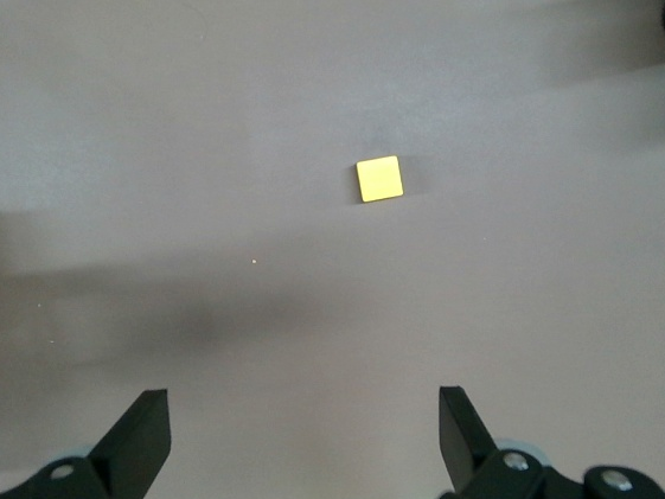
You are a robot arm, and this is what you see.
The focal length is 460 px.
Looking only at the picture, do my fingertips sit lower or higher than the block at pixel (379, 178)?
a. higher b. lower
b. lower
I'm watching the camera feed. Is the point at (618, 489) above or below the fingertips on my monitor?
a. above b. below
b. below
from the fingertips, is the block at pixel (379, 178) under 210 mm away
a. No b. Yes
a. No
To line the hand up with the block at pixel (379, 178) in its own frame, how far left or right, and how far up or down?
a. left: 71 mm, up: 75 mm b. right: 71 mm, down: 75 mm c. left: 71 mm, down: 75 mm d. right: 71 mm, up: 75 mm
d. right: 71 mm, up: 75 mm
